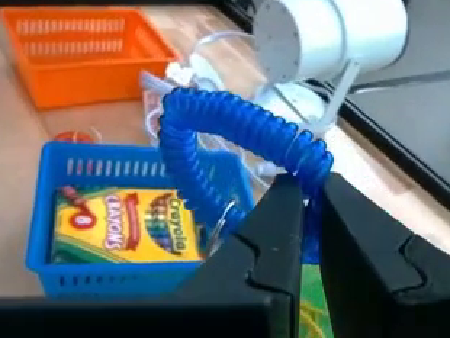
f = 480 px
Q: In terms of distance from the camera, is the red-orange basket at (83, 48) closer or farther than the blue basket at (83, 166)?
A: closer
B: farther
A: B
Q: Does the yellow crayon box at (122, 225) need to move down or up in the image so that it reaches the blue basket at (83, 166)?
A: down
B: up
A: B
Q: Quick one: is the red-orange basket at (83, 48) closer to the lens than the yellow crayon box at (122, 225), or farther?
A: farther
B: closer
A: A
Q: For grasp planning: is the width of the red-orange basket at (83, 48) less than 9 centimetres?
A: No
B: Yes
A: A
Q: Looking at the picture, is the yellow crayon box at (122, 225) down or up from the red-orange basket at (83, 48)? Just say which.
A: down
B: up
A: A
